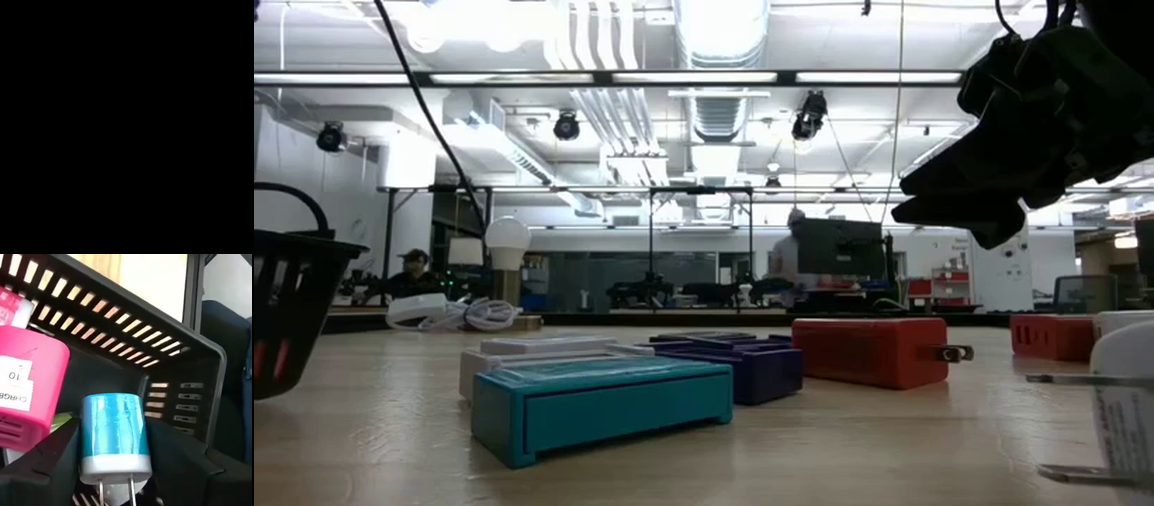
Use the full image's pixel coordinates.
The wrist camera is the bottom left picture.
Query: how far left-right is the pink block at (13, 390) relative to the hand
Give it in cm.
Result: 3.7 left
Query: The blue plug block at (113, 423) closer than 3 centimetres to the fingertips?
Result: yes
